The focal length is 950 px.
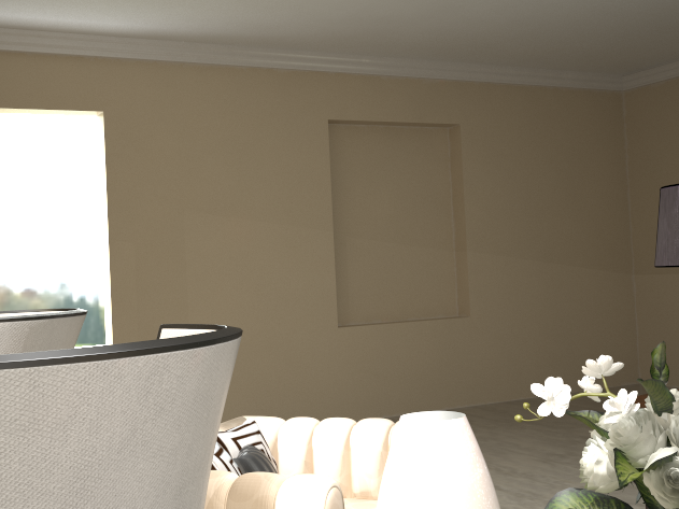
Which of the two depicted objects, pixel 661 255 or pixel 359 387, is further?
pixel 359 387

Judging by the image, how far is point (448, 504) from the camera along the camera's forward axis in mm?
1677

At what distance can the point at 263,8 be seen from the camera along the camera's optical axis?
16.4 ft

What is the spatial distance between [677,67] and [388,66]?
7.06ft

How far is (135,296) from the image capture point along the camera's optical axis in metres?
5.48

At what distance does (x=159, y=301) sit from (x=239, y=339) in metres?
4.93

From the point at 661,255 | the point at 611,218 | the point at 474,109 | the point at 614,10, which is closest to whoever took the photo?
the point at 661,255

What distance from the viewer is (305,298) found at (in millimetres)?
5982

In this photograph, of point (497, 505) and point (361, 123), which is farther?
point (361, 123)

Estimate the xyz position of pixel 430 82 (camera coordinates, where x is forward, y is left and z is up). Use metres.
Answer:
(6.49, -0.62, 1.18)

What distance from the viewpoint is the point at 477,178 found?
6.64m

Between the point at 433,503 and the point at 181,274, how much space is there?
410 cm

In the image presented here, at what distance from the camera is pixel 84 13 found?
16.2 feet

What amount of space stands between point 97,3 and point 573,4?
2.54 metres

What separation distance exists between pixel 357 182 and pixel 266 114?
831 mm

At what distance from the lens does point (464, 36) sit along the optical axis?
5.80 meters

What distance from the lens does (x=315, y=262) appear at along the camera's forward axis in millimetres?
6029

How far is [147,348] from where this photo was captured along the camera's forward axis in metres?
0.59

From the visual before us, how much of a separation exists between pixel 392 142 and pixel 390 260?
0.81 m

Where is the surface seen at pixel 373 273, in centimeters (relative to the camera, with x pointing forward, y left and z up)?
(639, -23, -13)

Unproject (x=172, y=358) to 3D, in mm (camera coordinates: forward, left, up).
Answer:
(614, 107, -67)

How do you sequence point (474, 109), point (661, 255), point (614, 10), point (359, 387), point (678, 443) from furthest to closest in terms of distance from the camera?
point (474, 109)
point (359, 387)
point (614, 10)
point (661, 255)
point (678, 443)

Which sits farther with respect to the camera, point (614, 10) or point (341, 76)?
point (341, 76)
